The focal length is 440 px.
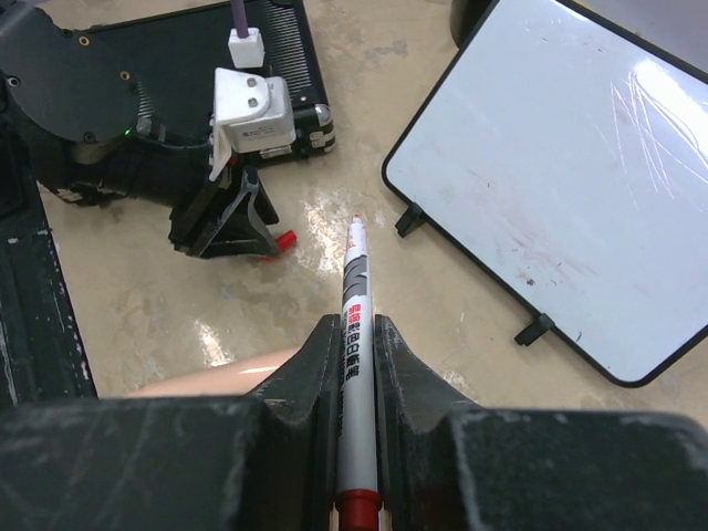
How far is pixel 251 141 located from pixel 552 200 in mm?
245

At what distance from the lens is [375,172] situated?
46.8 cm

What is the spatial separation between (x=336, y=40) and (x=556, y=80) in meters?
0.309

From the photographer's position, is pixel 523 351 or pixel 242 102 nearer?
pixel 242 102

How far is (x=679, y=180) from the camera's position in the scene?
315 mm

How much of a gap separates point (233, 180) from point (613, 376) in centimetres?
33.0

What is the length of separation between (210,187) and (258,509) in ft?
0.943

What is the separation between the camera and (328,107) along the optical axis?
0.431 m

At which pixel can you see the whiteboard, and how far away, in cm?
(575, 188), 35.0 cm

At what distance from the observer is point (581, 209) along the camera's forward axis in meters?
0.350

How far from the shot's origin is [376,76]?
1.713 ft

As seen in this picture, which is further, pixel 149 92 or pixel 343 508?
pixel 149 92

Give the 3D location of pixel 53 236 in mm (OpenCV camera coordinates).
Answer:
(-326, -38, 454)

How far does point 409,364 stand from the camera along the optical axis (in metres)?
0.099

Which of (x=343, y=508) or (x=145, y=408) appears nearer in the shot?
(x=145, y=408)

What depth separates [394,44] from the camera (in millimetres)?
542

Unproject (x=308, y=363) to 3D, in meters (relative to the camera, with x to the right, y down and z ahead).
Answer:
(-0.012, 0.021, 0.099)

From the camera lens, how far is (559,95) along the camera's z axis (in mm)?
351
